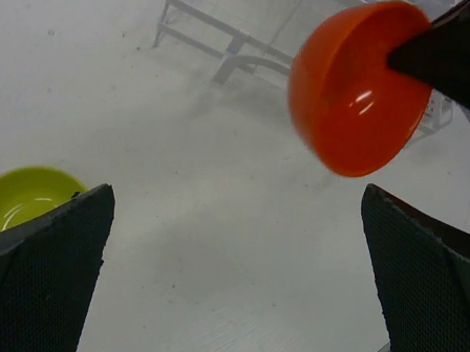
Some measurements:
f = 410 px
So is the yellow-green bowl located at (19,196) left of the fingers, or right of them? left
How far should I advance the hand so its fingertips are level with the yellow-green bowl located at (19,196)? 6.1 inches
